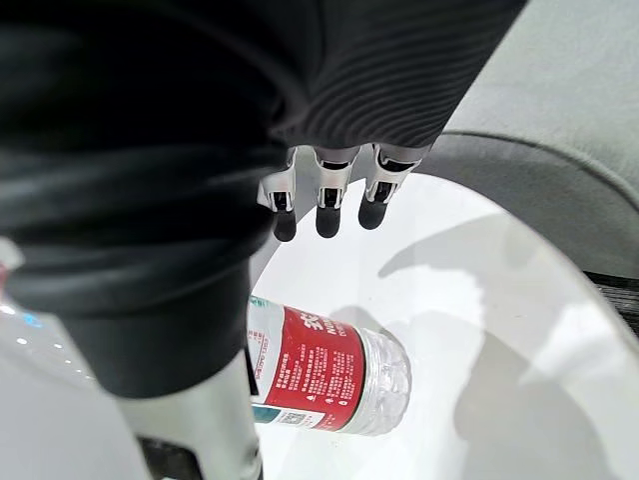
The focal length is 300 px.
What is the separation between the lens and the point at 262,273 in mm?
440

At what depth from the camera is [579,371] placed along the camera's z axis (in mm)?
114

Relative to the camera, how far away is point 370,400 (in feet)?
0.556

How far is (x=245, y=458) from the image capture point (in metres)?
0.076

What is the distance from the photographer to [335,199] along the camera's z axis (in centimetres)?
14.5

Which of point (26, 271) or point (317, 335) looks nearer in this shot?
point (26, 271)

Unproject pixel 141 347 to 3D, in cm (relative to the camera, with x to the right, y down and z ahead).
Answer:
(-3.0, 1.7, 5.4)

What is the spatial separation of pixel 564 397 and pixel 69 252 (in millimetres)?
159

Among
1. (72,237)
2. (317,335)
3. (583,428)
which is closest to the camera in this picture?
(72,237)

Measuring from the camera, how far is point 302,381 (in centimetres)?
15.2

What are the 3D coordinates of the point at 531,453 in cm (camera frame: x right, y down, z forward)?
(8.3, 7.5, 11.2)

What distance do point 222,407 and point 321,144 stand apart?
0.067 meters

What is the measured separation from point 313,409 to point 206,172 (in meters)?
0.148

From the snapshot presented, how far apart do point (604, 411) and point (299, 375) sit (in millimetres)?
120

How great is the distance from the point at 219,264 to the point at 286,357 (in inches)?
4.24

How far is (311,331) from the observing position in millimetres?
163

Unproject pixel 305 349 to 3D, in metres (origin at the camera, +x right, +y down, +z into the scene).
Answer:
(-0.003, 0.050, 0.155)

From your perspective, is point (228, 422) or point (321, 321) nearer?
point (228, 422)

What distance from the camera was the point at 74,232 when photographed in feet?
0.142

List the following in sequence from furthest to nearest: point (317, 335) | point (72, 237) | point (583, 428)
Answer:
point (317, 335), point (583, 428), point (72, 237)

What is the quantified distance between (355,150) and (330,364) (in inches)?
4.29

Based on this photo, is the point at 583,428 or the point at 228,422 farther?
the point at 583,428

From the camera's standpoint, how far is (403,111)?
0.067m
